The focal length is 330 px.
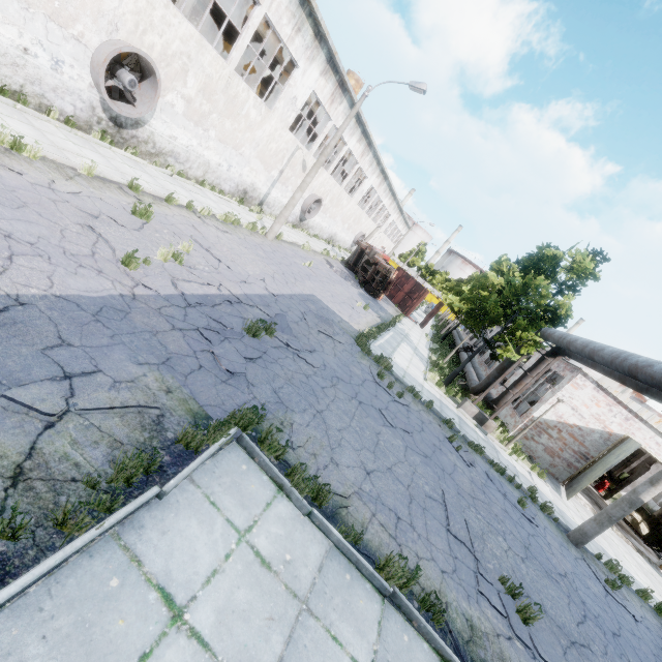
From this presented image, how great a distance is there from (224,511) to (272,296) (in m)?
8.11

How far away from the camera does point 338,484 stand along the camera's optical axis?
5.69m

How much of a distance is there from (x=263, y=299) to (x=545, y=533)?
11446 millimetres

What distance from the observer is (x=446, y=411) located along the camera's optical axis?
46.2 ft

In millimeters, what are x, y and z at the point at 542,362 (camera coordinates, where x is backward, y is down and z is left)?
(-15094, 1439, -9646)

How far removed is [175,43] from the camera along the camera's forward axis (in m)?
12.5

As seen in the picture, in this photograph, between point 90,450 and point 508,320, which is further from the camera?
point 508,320

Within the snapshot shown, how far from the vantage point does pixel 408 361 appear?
16.9m

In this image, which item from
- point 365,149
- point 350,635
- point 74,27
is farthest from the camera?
point 365,149

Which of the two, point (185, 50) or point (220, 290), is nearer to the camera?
point (220, 290)

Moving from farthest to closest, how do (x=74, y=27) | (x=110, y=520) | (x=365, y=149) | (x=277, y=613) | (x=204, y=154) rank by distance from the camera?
(x=365, y=149)
(x=204, y=154)
(x=74, y=27)
(x=277, y=613)
(x=110, y=520)

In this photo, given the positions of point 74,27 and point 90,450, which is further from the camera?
point 74,27

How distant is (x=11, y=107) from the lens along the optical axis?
31.8 feet

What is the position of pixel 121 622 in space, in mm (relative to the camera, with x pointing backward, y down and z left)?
(-2678, 2356, 1695)

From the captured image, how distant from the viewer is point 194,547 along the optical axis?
3473mm

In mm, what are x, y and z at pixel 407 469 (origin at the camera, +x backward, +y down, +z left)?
(-7805, 3256, -1793)

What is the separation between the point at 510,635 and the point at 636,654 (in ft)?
18.2

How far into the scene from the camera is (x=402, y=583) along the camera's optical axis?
15.3ft

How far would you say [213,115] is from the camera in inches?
622

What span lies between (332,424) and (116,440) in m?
4.29

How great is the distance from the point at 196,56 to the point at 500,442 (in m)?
21.3

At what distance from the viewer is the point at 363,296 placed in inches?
961

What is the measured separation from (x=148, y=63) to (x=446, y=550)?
678 inches
